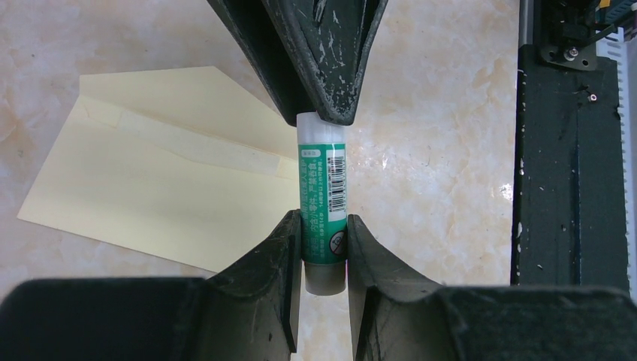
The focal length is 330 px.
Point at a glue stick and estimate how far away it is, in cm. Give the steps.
Position in the image: (319, 134)
Edge pixels: (300, 204), (345, 202)
Size in pixels = sqrt((345 - 300)^2 + (204 - 202)^2) = 45 px
Actual size: about 1.8 cm
Distance = focal length * actual size / size in pixels = 330 * 1.8 / 45 = 13.2 cm
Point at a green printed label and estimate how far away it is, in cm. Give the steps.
Position in the image: (321, 157)
Edge pixels: (321, 145), (324, 263)
Size in pixels = sqrt((324 - 321)^2 + (263 - 145)^2) = 118 px
Actual size: about 4.7 cm
Distance = focal length * actual size / size in pixels = 330 * 4.7 / 118 = 13.1 cm
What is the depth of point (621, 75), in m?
0.367
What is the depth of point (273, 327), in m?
0.070
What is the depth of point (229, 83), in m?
0.300
